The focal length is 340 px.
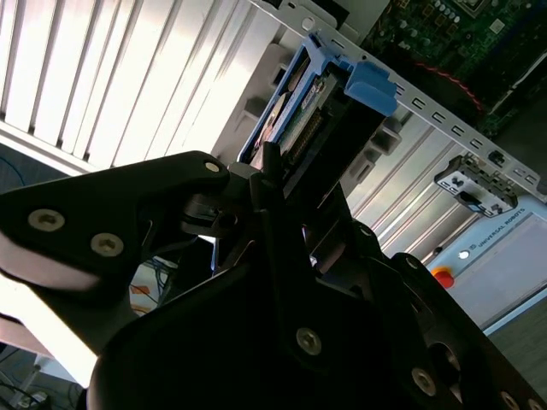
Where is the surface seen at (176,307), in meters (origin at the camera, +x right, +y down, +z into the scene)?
(-0.019, 0.021, 0.068)

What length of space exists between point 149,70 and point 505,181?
442mm

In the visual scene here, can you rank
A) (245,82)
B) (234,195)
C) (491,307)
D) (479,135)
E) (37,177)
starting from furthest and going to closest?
(37,177) > (491,307) > (245,82) > (479,135) > (234,195)

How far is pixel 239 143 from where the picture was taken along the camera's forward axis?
469 millimetres

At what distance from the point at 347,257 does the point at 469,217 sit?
1.652 ft

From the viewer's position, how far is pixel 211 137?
477mm

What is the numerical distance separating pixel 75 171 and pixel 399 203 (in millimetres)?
497

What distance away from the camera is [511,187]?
1.207 feet

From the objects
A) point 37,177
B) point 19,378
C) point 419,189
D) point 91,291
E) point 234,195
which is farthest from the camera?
point 19,378

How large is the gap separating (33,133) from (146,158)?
16.4 cm

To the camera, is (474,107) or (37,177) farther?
(37,177)

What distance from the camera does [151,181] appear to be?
9.3 cm

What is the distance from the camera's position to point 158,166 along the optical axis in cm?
9.9

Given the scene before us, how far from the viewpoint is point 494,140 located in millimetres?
442

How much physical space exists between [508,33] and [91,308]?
48.3 centimetres

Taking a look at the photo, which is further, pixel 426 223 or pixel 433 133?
pixel 426 223

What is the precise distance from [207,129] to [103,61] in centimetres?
15.3

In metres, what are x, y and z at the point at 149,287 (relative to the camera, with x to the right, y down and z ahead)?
(-0.576, 0.393, 1.569)

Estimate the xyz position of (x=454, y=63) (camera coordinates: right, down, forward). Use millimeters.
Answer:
(216, -166, 398)

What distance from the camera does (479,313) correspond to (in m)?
0.609

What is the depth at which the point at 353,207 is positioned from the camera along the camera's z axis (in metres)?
0.526

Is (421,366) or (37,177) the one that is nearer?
(421,366)

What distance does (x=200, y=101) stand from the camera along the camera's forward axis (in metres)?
0.450
